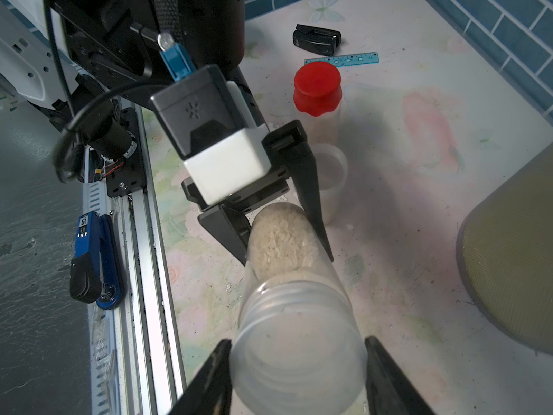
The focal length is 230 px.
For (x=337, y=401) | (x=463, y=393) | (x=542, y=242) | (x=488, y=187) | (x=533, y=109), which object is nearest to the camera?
(x=337, y=401)

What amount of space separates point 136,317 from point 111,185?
241 millimetres

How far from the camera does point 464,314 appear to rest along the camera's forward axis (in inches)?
12.13

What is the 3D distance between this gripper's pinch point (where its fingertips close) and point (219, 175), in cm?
7.3

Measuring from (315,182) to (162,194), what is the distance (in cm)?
37.6

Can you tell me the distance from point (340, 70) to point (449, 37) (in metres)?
0.26

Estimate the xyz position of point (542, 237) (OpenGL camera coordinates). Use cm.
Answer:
(24.2, -2.5, -19.4)

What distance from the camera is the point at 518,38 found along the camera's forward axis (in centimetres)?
42.3

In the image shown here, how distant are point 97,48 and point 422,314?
44.6 centimetres

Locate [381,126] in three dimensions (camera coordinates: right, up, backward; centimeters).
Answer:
(20.5, 14.5, -44.5)

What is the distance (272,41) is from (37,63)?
1.447 feet

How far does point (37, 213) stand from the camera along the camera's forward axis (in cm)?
48.2

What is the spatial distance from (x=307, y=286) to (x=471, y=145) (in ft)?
1.59

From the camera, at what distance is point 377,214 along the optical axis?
38.1 centimetres

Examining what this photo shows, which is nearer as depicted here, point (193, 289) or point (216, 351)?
point (216, 351)

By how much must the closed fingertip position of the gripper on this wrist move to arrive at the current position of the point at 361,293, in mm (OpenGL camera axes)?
(122, -67, -247)

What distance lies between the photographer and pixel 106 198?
0.47 metres

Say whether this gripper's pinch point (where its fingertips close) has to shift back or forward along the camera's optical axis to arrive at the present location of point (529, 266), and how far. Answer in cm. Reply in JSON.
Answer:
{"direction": "forward", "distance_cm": 11.7}

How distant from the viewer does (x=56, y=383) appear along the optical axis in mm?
360

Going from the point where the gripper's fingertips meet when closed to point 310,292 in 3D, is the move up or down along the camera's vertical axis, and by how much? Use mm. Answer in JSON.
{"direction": "up", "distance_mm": 24}

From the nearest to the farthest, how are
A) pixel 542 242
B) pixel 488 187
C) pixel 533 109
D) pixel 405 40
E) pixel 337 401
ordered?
1. pixel 337 401
2. pixel 542 242
3. pixel 488 187
4. pixel 533 109
5. pixel 405 40

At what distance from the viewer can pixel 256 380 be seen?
0.08 m

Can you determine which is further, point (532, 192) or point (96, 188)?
point (96, 188)

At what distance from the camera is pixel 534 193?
0.672 ft

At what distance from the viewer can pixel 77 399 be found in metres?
0.35

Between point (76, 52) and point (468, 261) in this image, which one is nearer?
point (76, 52)

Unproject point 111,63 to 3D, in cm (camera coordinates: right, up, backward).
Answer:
(-12.6, 10.3, -19.1)
